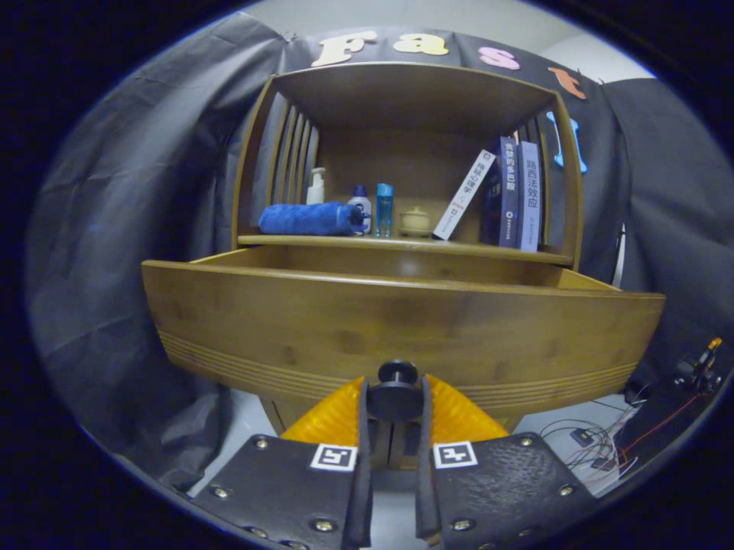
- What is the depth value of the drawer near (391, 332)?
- 158 mm
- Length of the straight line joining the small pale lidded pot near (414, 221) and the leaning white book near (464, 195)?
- 137 mm
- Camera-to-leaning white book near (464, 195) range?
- 467 mm
